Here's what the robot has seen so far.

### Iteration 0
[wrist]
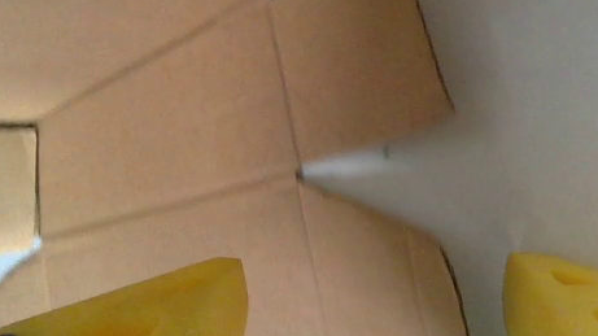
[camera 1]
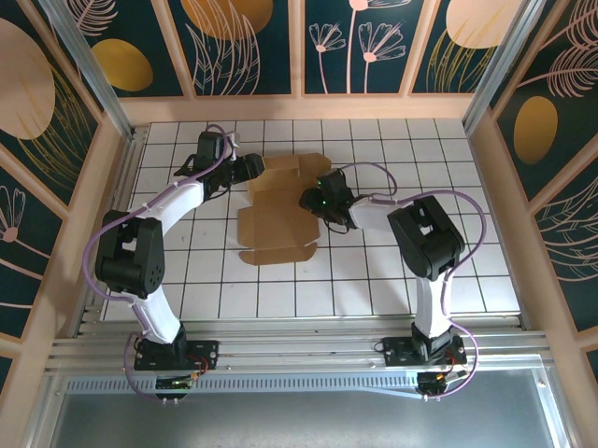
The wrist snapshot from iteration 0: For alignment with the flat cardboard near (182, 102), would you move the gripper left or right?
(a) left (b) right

a


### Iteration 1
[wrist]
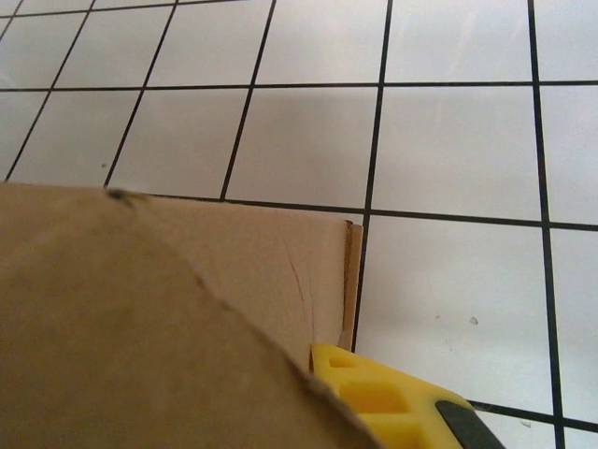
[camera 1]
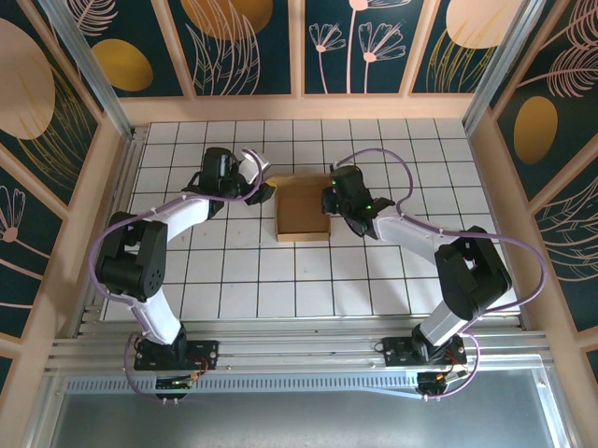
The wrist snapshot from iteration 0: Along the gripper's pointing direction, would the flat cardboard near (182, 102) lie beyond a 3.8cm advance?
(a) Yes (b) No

a


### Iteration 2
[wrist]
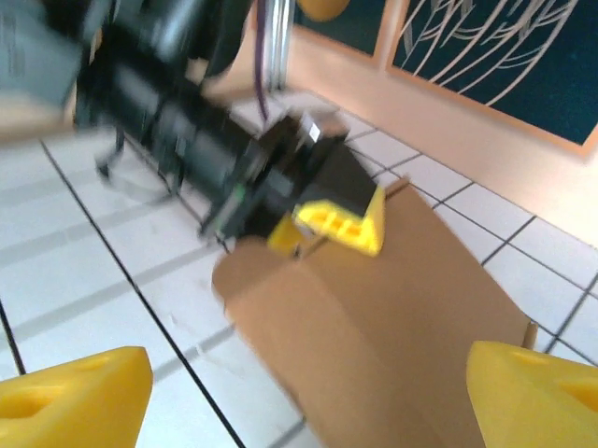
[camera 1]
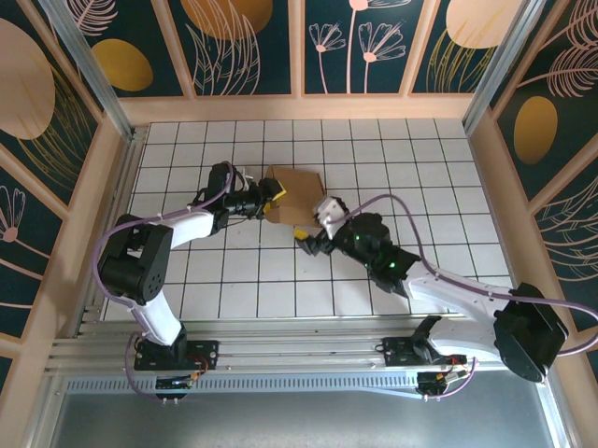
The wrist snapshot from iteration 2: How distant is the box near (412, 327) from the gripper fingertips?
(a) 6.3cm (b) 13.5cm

b

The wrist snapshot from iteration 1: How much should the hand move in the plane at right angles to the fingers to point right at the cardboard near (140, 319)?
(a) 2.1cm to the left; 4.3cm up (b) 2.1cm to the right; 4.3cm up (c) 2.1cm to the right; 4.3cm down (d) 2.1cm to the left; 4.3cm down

a

